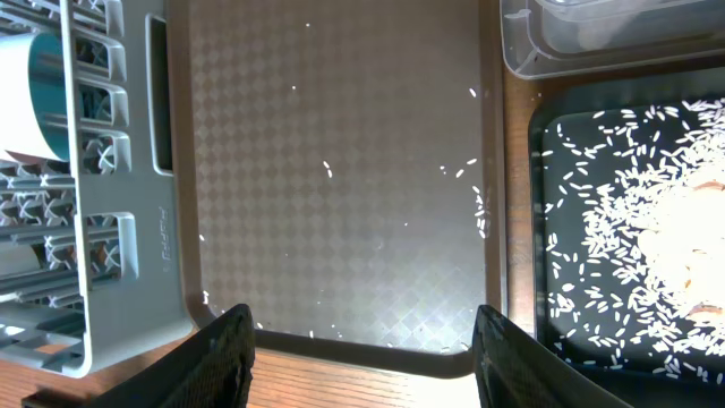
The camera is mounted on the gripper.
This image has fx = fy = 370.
Relative to the gripper, where exactly is the shallow black rectangular tray at (665, 90): left/right, above/below, ahead/behind? right by 0.180 m, then up by 0.042 m, then forward by 0.153 m
